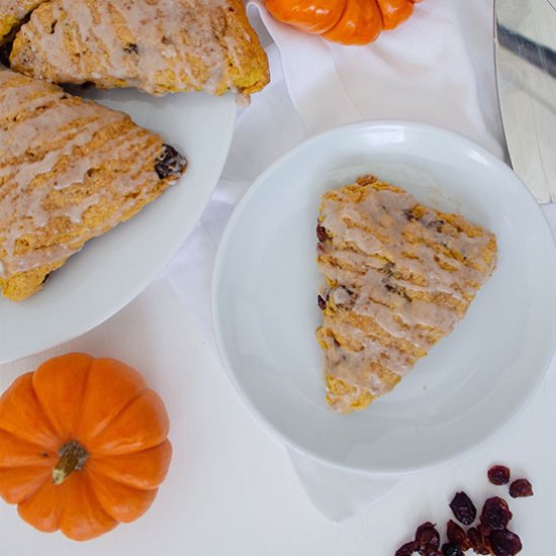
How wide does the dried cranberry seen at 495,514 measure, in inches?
0.6 in
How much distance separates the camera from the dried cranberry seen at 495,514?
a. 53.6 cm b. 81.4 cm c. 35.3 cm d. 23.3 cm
a
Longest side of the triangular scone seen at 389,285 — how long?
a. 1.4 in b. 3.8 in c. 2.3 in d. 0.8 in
b
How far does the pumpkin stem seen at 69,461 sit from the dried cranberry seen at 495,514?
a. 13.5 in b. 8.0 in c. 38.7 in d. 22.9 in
b
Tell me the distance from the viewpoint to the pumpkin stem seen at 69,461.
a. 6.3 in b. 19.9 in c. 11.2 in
b
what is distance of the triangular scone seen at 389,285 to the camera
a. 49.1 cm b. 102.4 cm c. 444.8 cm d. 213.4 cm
a
